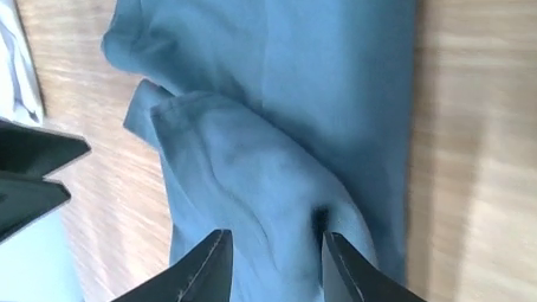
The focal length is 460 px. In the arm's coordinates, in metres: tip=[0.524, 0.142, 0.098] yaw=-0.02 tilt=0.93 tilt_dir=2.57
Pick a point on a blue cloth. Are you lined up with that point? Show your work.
Blue cloth: at (264, 13)
Going straight down, the gripper lands at: (394, 185)
Offset right in the picture ≈ -0.080 m
Offset up in the picture ≈ 0.059 m
Picture right, in the arm's axes = (cos(yaw), sin(yaw)) = (cos(-0.02), sin(-0.02)) = (1.000, -0.020)
Picture up, in the arm's axes = (-sin(yaw), cos(yaw)) = (0.020, 1.000)
Move = offset right * picture right + offset up * picture up = -0.080 * (1.000, -0.020) + 0.059 * (0.020, 1.000) = (-0.079, 0.061) m
Goal = tip + move = (0.524, 0.142) + (-0.079, 0.061) = (0.445, 0.203) m
Distance to move = sqrt((-0.079)^2 + 0.061^2) = 0.100 m
Lined up (within 0.02 m)? 0.100 >= 0.02, so no
